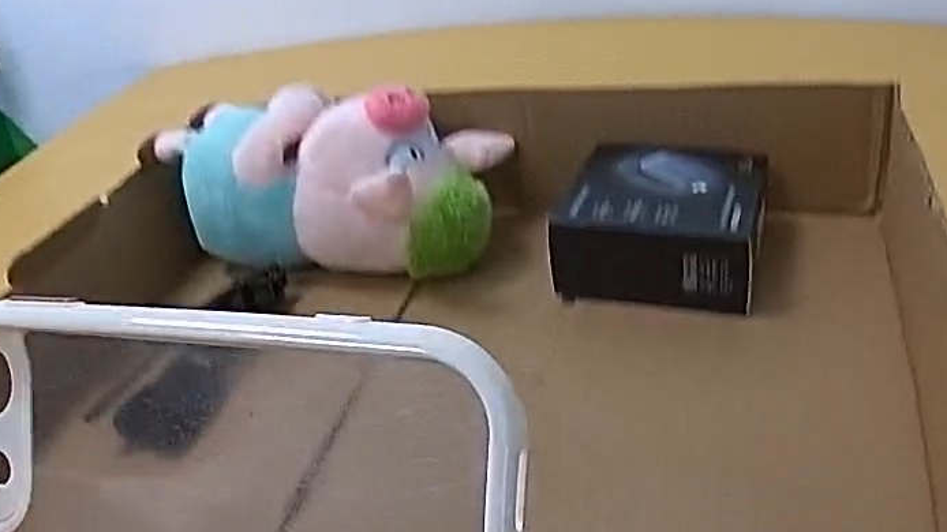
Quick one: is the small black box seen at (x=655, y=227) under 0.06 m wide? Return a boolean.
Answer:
false
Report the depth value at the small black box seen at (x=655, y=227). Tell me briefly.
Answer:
0.387 m or so.
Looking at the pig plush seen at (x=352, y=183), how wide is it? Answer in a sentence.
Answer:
That'd be about 0.091 m.
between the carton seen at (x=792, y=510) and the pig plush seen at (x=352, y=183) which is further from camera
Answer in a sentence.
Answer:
The pig plush is further.
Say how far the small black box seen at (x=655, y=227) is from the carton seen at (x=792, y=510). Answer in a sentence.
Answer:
I get 0.154 m.
